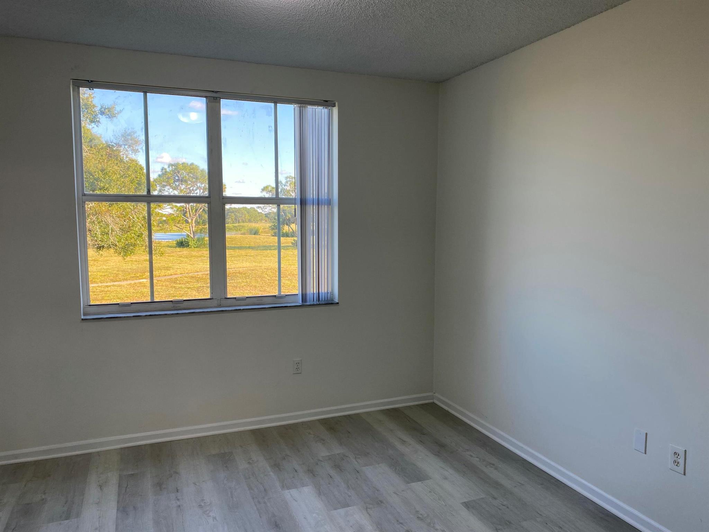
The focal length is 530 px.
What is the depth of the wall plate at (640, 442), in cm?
277.7
